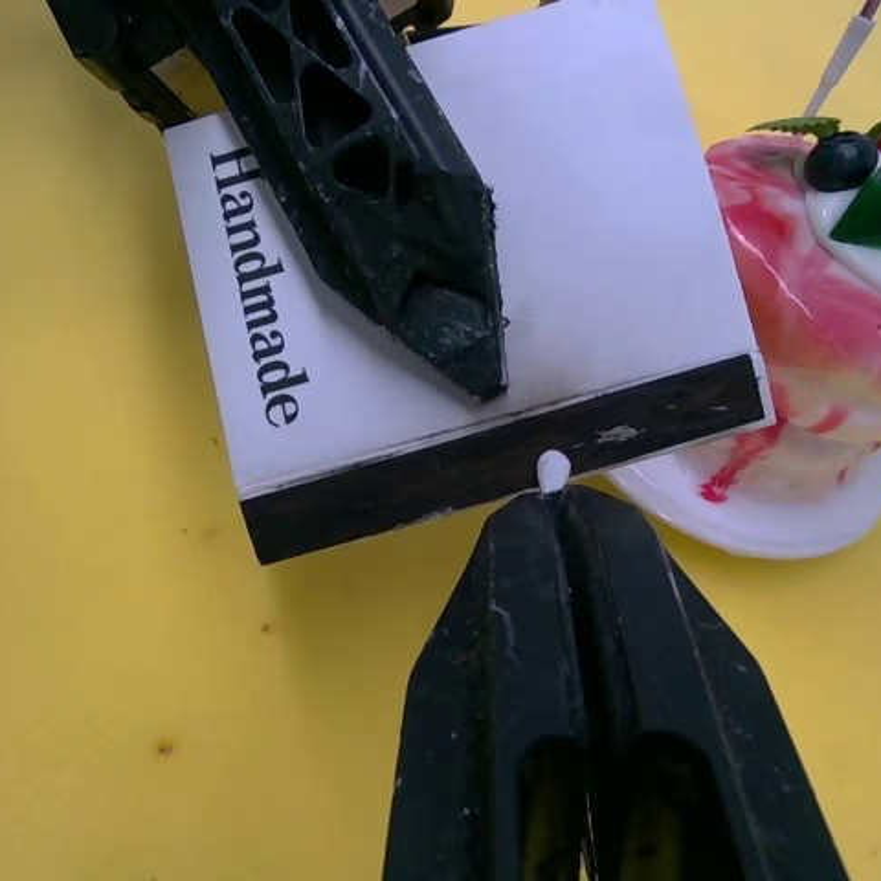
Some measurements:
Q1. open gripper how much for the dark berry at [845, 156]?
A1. 0.015 metres.

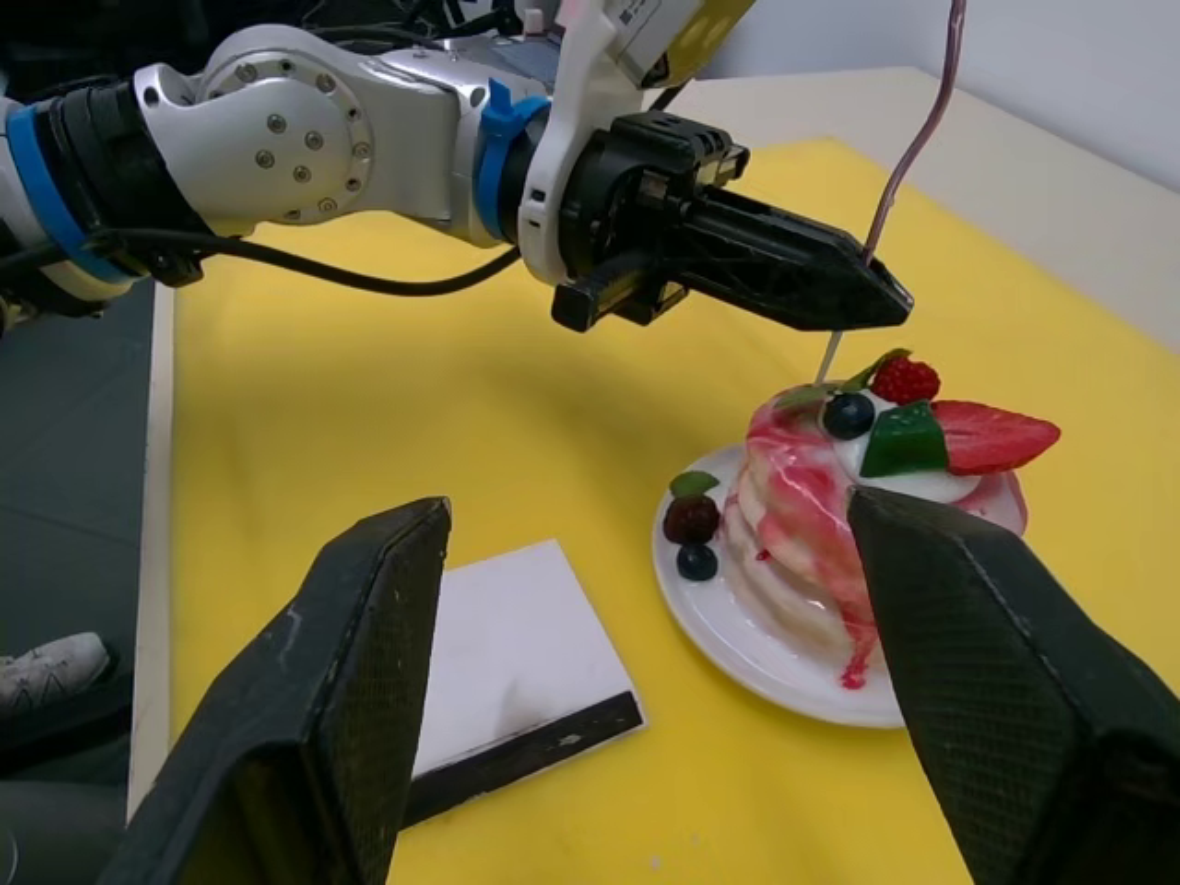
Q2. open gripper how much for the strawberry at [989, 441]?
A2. 0.030 metres.

